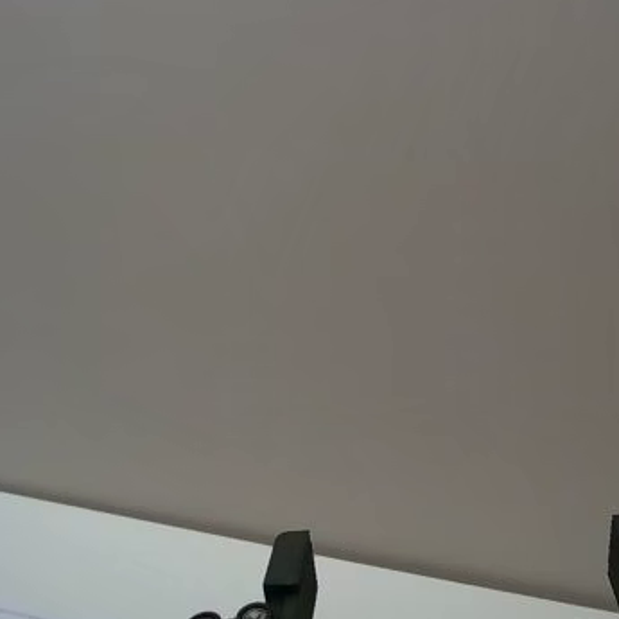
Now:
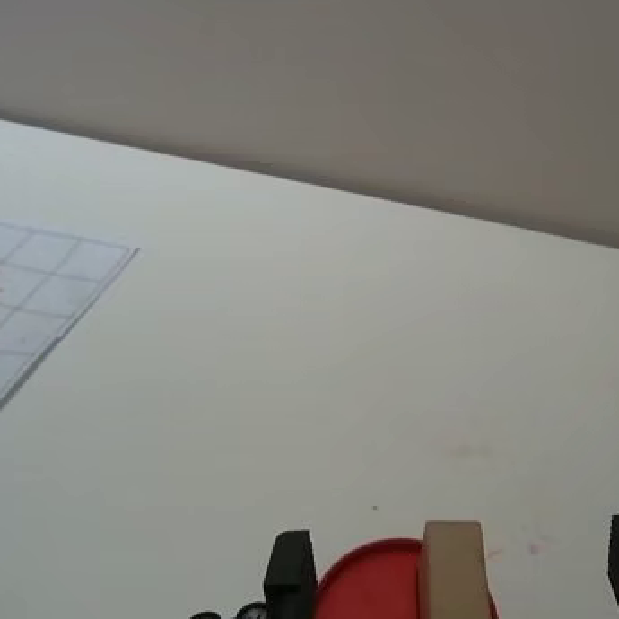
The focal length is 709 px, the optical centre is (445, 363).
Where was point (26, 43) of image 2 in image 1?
[227, 471]
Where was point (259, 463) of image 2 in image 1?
out of view
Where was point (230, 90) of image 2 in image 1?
[400, 507]
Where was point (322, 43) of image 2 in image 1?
[485, 472]
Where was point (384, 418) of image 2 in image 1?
out of view
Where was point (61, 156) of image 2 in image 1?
[251, 572]
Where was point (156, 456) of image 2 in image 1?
out of view
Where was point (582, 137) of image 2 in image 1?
out of view
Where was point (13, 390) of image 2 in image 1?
out of view
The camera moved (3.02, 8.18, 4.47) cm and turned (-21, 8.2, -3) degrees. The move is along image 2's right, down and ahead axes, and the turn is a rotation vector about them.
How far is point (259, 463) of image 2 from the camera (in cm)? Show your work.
Same point in image 1: out of view, so can't triangulate
Depth ~ 28.6 cm
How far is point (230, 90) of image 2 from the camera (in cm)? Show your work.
Same point in image 1: (400, 507)
Lens distortion: small
With the camera's turn undone = (400, 507) rotated by (21, -8.2, 3) degrees = (295, 239)
Shift in y = 239 - 90 = 149 px
Pixels from centre = 239 - 363 = -124 px
Depth = (focal length * move down - pixels from centre * move ahead) / shift = (709 * 8.18 - (-124) * 4.47) / 149 = (5799.62 - (-554.28)) / 149 = 6353.9 / 149 = 42.6 cm
